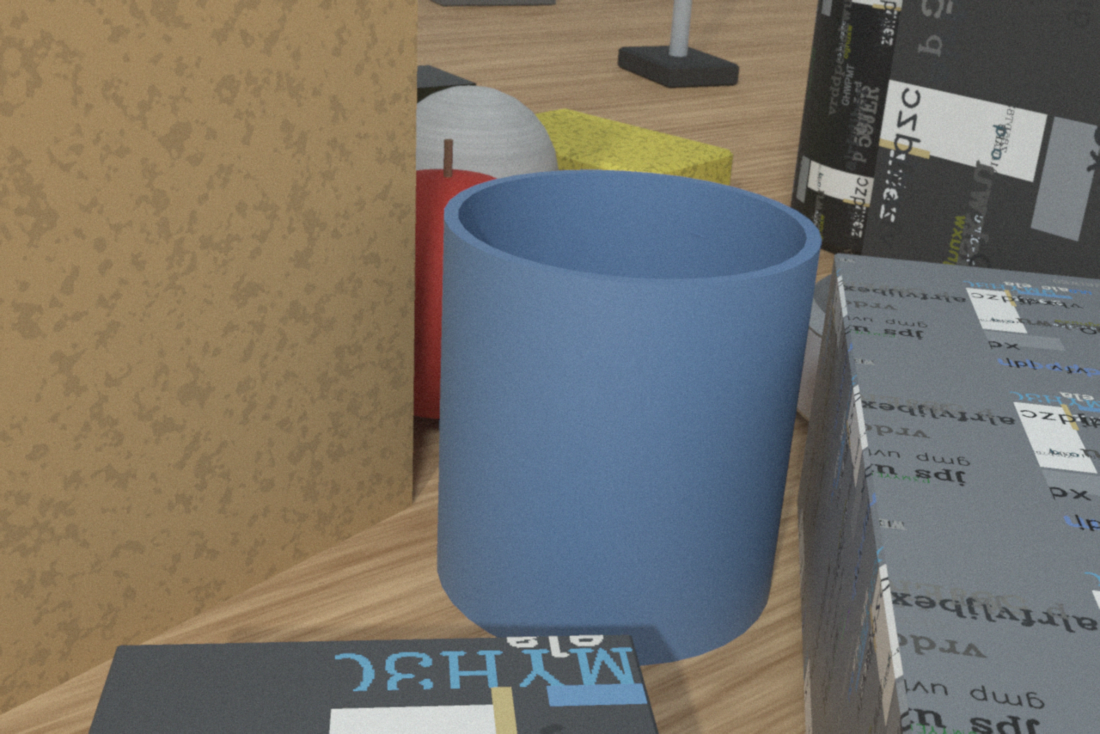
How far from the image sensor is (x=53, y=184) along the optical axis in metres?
0.217

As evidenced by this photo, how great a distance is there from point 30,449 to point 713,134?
541 mm

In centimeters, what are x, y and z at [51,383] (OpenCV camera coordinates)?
(-9.0, 0.3, 22.8)

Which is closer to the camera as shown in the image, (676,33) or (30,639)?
(30,639)

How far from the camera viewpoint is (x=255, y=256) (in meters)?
0.256

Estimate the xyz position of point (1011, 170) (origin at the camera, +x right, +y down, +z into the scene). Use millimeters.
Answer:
(149, -64, 411)

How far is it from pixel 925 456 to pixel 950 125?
247mm

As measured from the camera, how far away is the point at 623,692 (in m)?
0.214

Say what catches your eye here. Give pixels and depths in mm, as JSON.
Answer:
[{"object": "mug", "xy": [618, 404], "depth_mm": 240}]

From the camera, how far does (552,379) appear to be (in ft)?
0.793

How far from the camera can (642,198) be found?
30.2 centimetres

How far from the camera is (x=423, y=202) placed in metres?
0.335

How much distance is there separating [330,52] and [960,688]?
173 mm

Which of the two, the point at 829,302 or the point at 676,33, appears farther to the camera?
the point at 676,33

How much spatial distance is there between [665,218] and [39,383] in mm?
146

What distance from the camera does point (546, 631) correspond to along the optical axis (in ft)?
0.866

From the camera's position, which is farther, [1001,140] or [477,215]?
[1001,140]

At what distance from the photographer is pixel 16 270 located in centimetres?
21.6
